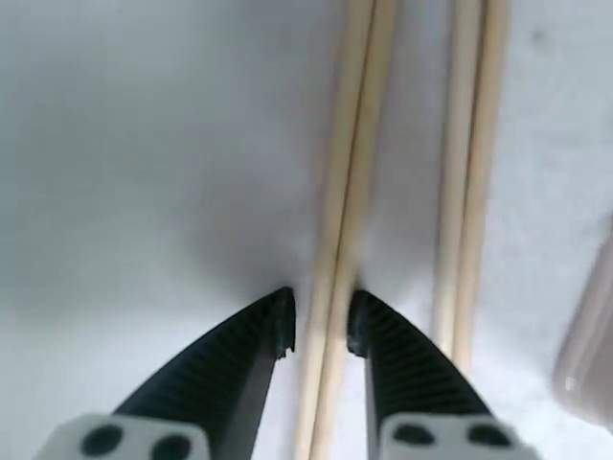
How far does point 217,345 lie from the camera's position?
0.341 ft

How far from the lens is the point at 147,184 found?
127 mm

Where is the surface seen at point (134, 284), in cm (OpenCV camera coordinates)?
(-5.7, 1.7, 13.6)

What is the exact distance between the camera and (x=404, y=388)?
0.294ft

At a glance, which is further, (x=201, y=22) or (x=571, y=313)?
(x=571, y=313)

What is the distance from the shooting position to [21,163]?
123 millimetres

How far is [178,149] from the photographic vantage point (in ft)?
0.408

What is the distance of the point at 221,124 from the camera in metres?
0.123

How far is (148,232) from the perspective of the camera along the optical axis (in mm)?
131

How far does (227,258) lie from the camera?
0.135m

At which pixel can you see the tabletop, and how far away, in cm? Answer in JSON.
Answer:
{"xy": [144, 144], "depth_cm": 12.3}

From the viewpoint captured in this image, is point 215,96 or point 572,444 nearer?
point 215,96

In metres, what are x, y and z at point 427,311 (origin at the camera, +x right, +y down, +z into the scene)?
(0.038, 0.027, 0.145)

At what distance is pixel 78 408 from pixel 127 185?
8.1cm

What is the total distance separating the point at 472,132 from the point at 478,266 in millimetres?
42

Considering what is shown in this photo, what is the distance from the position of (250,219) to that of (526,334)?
0.099 metres
